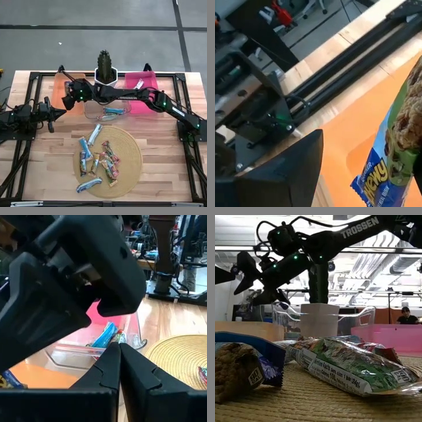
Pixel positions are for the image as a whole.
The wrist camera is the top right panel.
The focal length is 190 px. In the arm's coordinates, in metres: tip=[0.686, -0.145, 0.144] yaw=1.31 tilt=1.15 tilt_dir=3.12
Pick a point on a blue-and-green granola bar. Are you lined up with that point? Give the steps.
Blue-and-green granola bar: at (421, 109)
Spot straight below the gripper: (417, 195)
Gap right in the image ≈ 0.035 m
Gap up in the image ≈ -0.009 m (measured parallel to the ground, though from here the point appears above the landing spot)
Image right, in the arm's axes = (cos(yaw), sin(yaw)) = (cos(1.31), sin(1.31)) = (0.258, 0.966)
Image up, in the arm's axes = (-sin(yaw), cos(yaw)) = (-0.966, 0.258)
Move = gap right * image right + gap up * image up = 0.035 * (0.258, 0.966) + (-0.009) * (-0.966, 0.258) = (0.018, 0.031) m
New position = tip + move = (0.686, -0.145) + (0.018, 0.031) = (0.704, -0.114) m
Distance to move = sqrt(0.018^2 + 0.031^2) = 0.036 m
Lined up (within 0.02 m)? 0.036 >= 0.02, so no
